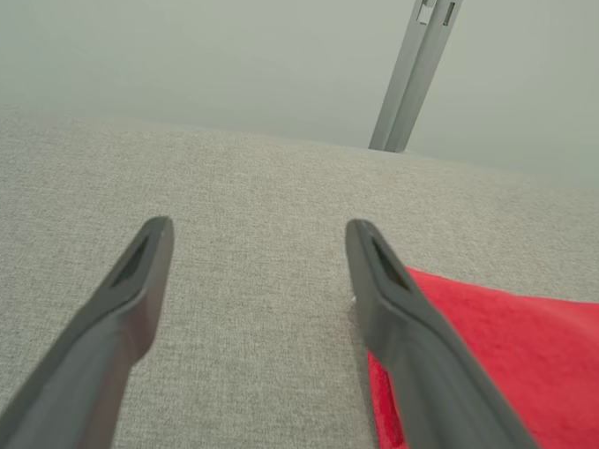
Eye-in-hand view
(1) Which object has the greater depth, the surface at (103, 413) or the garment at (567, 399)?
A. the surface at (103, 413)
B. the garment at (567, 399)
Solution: B
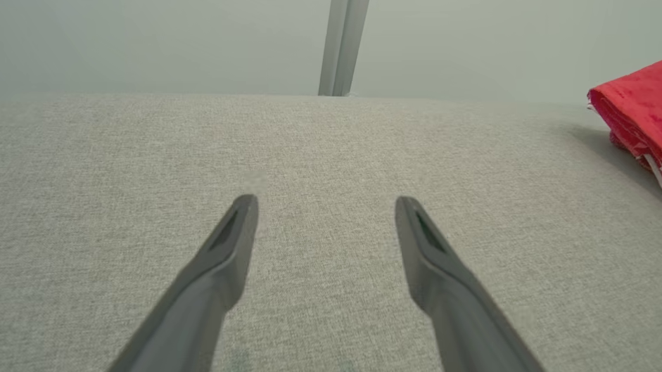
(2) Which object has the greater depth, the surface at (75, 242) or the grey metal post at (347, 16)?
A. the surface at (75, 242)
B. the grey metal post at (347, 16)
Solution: B
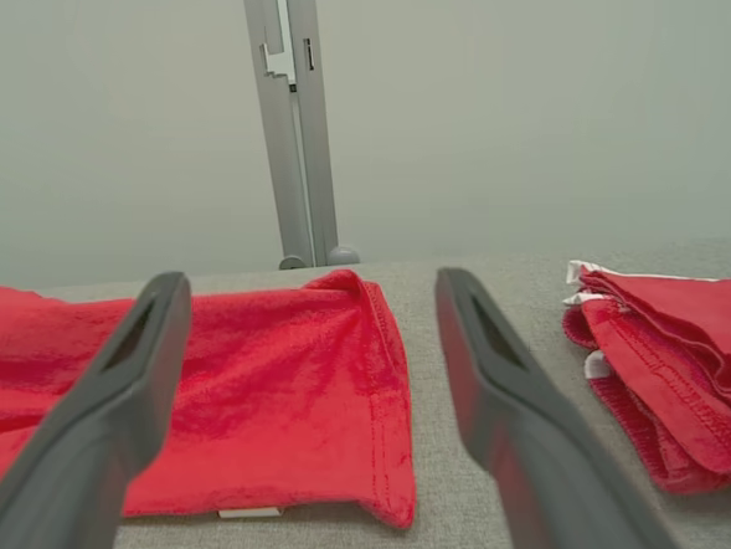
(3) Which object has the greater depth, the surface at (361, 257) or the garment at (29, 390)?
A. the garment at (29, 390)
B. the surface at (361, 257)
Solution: B
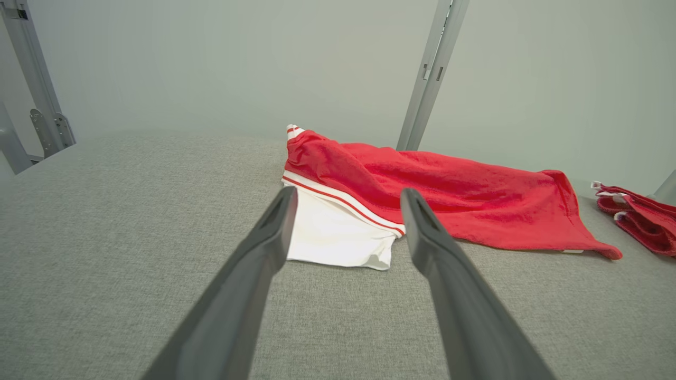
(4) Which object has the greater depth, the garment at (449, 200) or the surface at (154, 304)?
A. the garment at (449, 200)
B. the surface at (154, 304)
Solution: A
